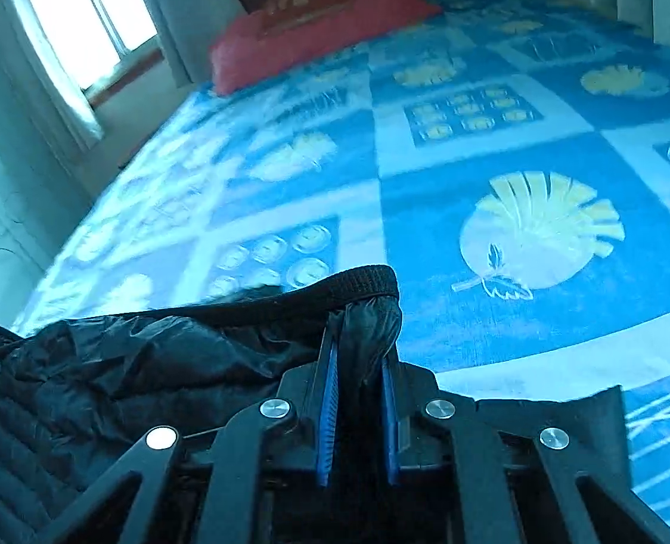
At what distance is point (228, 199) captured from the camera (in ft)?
1.653

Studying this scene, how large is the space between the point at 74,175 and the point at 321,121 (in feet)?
7.574

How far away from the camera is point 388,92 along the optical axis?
0.552 metres

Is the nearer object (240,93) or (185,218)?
(185,218)

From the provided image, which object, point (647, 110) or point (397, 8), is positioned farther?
point (397, 8)

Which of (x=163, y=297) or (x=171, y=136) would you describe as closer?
(x=163, y=297)

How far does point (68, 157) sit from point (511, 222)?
258.5cm

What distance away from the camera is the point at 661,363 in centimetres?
14.6

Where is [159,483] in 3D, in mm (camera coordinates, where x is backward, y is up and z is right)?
(-51, -37, -31)

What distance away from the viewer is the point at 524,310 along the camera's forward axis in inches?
8.57

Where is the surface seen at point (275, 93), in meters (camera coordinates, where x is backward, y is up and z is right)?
(-0.851, 0.452, -0.158)

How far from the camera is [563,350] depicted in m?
0.188

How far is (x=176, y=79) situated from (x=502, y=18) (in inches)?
55.09

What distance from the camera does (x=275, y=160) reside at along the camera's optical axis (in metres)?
0.528

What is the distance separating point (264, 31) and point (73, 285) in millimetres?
997

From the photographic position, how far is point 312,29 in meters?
0.977

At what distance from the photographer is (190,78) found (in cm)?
142.9

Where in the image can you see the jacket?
(121,376)
